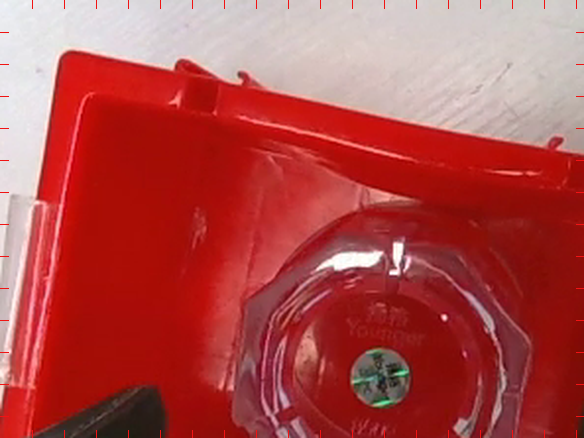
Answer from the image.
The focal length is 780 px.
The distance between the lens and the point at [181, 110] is 18.4 cm.
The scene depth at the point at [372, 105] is 25.5 cm.
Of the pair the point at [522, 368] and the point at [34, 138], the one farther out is the point at [34, 138].
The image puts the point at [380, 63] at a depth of 25.4 cm.
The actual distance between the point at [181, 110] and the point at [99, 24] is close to 10.4 cm.
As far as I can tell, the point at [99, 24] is 27.3 cm from the camera.
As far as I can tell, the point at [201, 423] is 25.8 cm from the camera.
